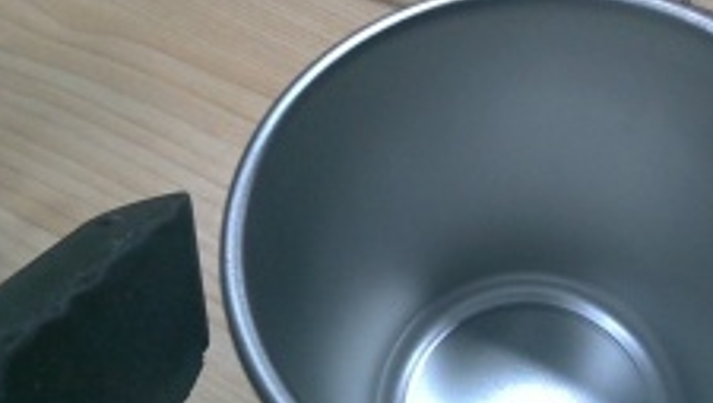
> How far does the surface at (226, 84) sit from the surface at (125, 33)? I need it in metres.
about 0.054 meters
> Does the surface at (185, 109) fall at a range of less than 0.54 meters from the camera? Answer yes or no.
yes
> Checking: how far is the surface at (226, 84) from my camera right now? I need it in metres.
about 0.258 meters
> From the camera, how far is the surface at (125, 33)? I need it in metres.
about 0.283 meters
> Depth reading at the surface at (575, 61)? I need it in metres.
about 0.119 meters
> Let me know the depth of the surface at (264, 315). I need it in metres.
about 0.093 meters
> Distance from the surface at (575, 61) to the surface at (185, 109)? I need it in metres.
about 0.167 meters
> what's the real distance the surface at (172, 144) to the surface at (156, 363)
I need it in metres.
about 0.174 meters
